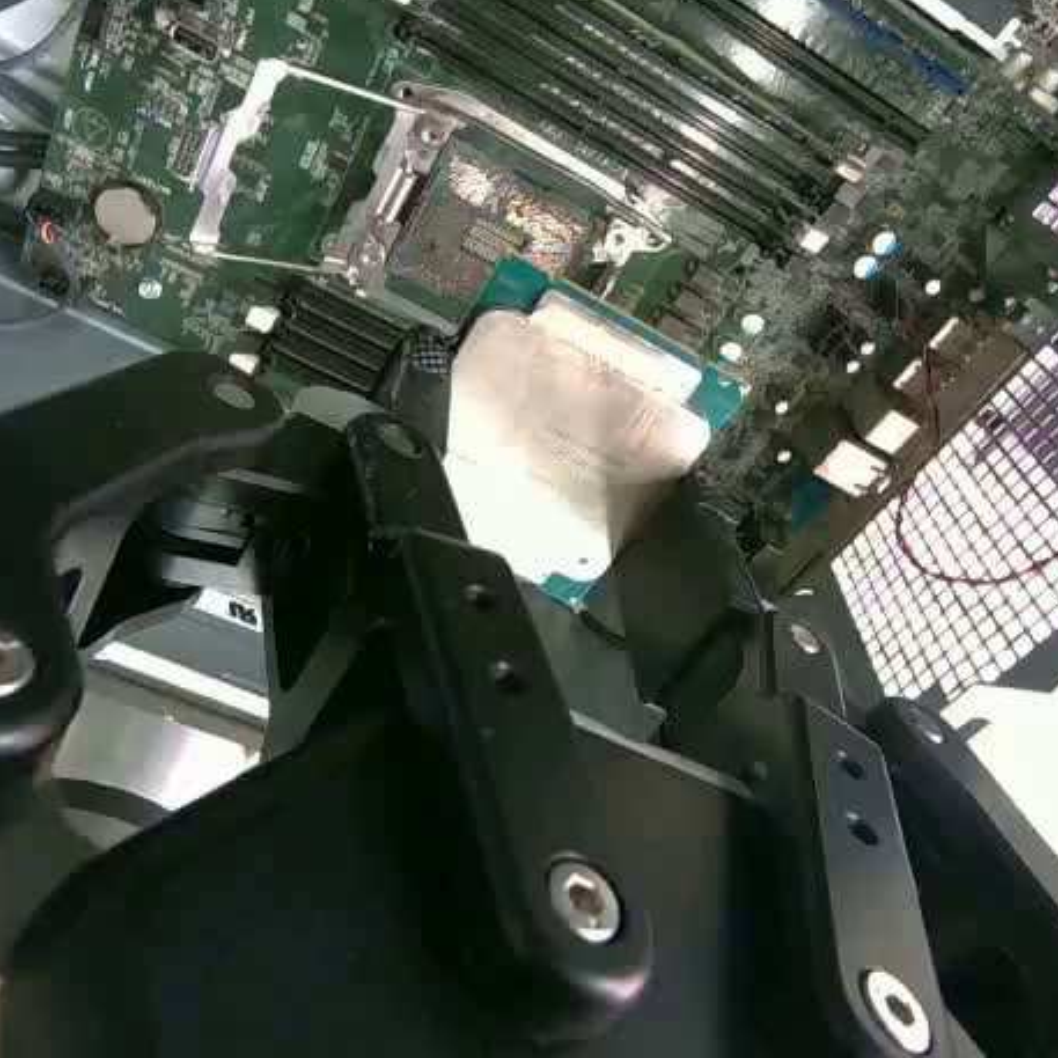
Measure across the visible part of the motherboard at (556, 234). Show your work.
True size ~ 32.3 cm
Edges: (31, 234), (1005, 234)
Apparent size = 1005 - 31 = 974 px
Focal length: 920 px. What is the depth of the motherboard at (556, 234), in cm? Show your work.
Distance = focal length * true size / apparent size = 920 * 32.3 / 974 = 30.5 cm
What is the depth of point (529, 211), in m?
0.30
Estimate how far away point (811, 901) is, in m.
0.07
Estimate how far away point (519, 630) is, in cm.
8.4
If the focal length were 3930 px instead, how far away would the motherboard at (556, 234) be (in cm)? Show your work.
Distance = focal length * true size / apparent size = 3930 * 32.3 / 974 = 130.3 cm
